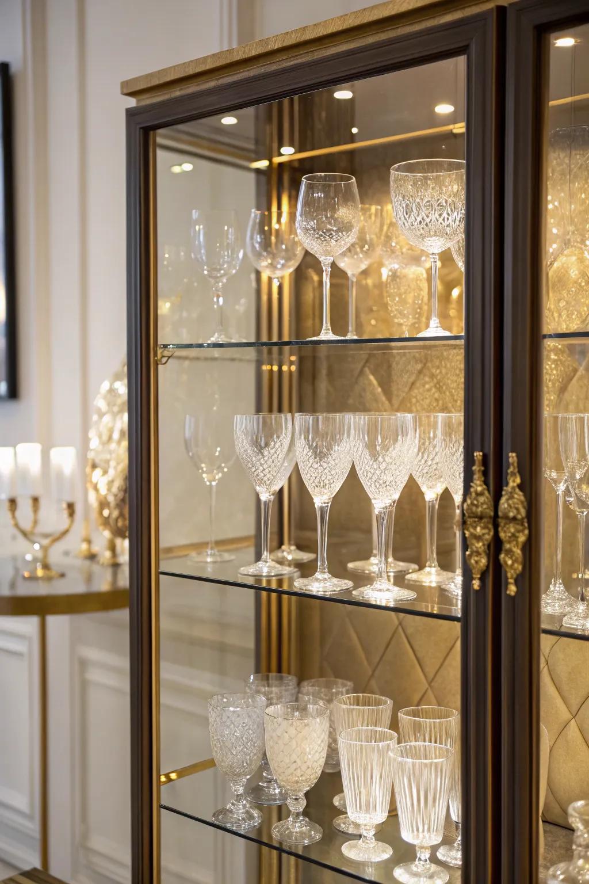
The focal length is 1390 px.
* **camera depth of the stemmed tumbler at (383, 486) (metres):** 1.686
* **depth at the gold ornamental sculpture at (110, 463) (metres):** 2.364
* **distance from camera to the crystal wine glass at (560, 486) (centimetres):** 148.0
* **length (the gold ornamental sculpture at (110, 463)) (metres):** 0.348
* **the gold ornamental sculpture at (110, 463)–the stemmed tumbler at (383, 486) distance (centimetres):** 79.8
